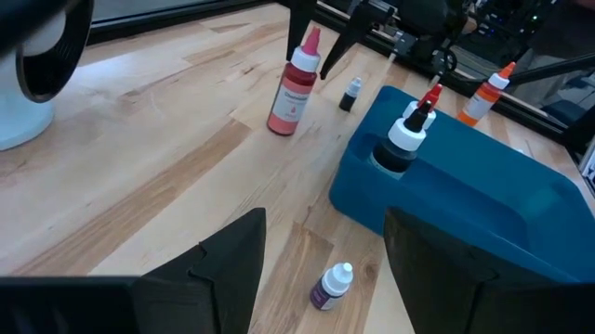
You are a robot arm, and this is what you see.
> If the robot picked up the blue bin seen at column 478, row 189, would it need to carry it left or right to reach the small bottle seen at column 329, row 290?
Left.
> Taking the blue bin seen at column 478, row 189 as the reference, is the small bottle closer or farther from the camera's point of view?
Closer.
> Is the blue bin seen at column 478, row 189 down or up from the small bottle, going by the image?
Up.
